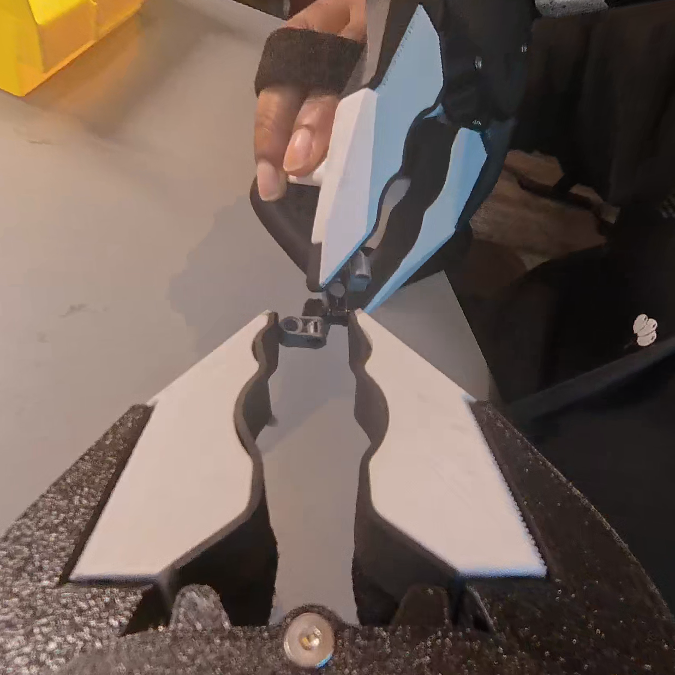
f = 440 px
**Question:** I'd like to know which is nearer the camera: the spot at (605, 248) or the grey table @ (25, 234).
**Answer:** grey table @ (25, 234)

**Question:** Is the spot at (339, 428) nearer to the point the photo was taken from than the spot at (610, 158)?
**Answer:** Yes.

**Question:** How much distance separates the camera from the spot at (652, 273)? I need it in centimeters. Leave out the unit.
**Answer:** 23.3

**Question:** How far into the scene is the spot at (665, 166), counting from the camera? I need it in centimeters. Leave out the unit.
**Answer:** 26.2

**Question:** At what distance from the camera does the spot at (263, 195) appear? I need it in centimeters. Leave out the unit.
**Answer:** 18.6

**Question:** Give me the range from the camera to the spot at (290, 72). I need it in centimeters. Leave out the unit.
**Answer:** 16.9

